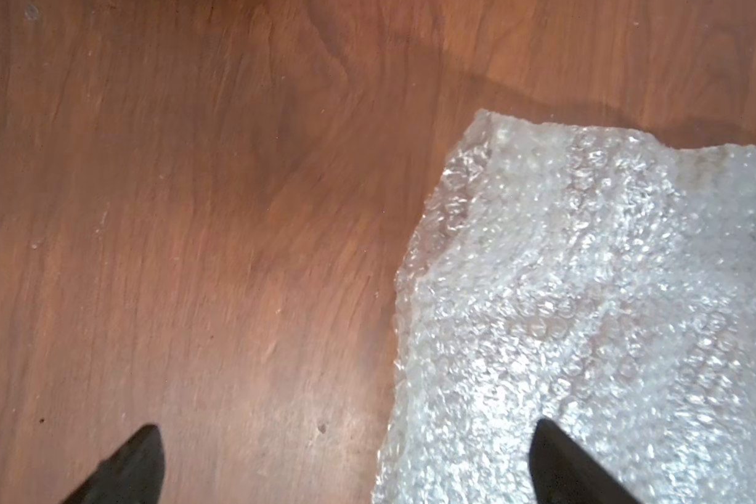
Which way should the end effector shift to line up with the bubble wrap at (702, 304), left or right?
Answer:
right
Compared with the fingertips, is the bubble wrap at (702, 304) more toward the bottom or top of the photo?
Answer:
top
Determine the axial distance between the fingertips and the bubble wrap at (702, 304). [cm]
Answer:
11.5
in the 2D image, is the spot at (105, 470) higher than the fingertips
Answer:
no
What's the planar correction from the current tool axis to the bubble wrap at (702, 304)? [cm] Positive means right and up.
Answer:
(19.2, -6.5)
